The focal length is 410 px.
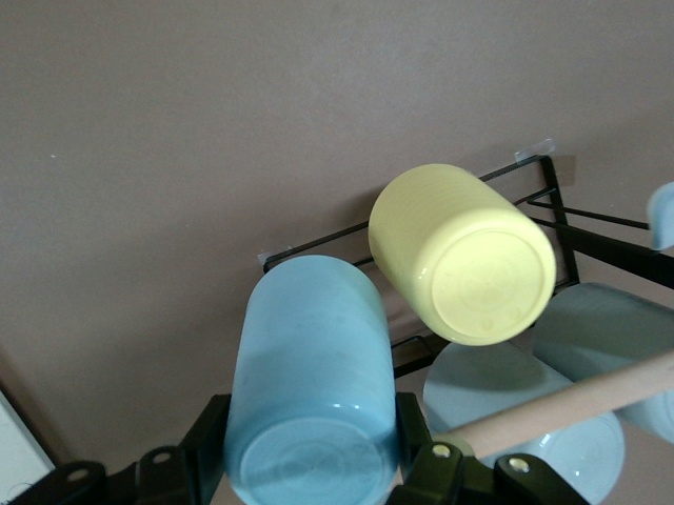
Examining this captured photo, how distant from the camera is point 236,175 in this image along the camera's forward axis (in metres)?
0.296

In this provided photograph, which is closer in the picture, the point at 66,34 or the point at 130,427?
the point at 66,34

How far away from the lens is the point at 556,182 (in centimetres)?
31.1

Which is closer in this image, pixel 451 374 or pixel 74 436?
pixel 451 374

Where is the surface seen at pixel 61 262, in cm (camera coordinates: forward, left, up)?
(30.2, 20.8, -0.4)

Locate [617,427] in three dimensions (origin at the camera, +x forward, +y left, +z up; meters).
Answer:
(0.190, -0.130, -0.080)

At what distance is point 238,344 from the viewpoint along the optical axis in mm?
329

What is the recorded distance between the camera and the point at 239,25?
27.2 centimetres

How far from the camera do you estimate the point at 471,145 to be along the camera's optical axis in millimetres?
304

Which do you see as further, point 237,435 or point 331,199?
point 331,199

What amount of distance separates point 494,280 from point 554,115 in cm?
21.3

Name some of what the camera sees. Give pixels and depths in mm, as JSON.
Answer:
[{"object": "yellow cup", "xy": [463, 263], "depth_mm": 154}, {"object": "light blue tumbler", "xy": [311, 384], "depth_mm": 132}]

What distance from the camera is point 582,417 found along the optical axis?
0.156 metres

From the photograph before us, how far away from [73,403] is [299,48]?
1.079 feet

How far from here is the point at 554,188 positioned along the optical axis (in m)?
0.314

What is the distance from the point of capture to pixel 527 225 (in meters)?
0.153

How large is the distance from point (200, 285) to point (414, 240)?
0.673 ft

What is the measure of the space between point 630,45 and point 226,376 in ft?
1.305
